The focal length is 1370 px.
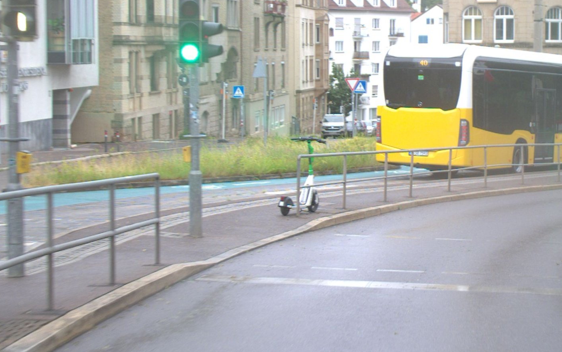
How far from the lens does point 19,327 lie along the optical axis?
8889 mm

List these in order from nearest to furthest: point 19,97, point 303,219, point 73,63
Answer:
point 303,219, point 19,97, point 73,63

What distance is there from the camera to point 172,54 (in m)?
68.3

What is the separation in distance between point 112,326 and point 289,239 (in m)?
7.90

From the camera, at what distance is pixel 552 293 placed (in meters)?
12.2

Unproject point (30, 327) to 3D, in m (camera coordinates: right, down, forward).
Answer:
(-1.62, 0.97, 8.92)

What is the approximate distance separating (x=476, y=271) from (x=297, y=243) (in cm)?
356

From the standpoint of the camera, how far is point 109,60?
60.4 metres

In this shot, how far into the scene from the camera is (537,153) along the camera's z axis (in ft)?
101

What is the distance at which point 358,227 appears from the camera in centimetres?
2013

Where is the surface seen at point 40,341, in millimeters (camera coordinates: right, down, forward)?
(-1481, 1010, 8471)

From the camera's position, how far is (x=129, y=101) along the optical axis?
64.6 m

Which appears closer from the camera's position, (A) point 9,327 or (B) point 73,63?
(A) point 9,327

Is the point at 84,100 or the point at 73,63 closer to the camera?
the point at 73,63

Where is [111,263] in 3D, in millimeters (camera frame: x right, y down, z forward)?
(-1694, 858, 13709)

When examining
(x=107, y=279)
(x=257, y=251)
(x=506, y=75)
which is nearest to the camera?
(x=107, y=279)

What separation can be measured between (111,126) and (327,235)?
1856 inches

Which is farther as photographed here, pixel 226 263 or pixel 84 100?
pixel 84 100

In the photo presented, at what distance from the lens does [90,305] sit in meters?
9.94

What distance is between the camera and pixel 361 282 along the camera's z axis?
42.9ft

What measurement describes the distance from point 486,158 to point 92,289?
22.8 metres

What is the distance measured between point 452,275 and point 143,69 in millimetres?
53672

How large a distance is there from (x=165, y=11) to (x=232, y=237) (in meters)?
55.0
